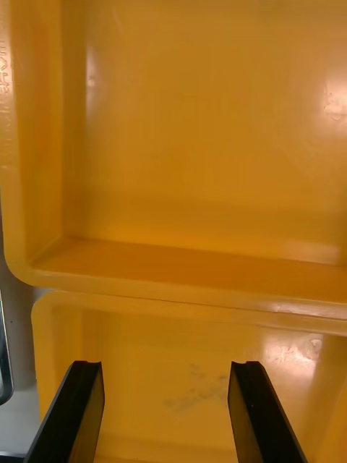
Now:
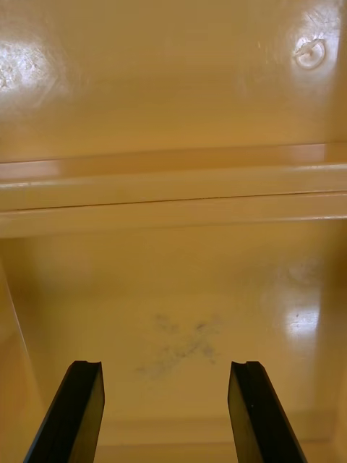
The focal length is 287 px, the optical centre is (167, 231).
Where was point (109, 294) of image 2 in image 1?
[159, 343]
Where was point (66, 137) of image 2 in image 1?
[157, 232]
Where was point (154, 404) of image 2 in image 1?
[172, 431]
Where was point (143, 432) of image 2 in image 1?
[157, 452]
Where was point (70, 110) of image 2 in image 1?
[164, 215]
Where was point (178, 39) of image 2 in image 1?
[251, 184]
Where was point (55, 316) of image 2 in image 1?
[112, 352]
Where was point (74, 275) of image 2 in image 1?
[136, 325]
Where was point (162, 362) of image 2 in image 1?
[186, 400]
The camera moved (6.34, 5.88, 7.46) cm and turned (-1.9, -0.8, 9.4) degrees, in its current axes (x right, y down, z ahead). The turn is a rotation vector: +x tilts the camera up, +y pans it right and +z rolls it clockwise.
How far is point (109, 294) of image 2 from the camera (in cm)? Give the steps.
In image 1: (159, 343)
Lens distortion: small
With the camera's turn undone = (159, 343) rotated by (1.9, 0.8, -9.4) degrees = (180, 332)
Shift in x = 180 - 109 = 71 px
Pixels from centre = 180 - 167 = 13 px
Depth = (focal length × move right - pixels from centre × move ahead) / shift = (287 × 6.34 - 13 × 7.46) / 71 = (1819.58 - 96.98) / 71 = 1722.6 / 71 = 24.3 cm
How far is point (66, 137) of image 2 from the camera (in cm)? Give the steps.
In image 1: (157, 232)
Lens distortion: small
With the camera's turn undone = (157, 232) rotated by (1.9, 0.8, -9.4) degrees = (161, 224)
Shift in x = 161 - 66 = 95 px
Pixels from centre = 161 - 167 = -6 px
Depth = (focal length × move right - pixels from centre × move ahead) / shift = (287 × 6.34 - (-6) × 7.46) / 95 = (1819.58 - (-44.76)) / 95 = 1864.34 / 95 = 19.6 cm
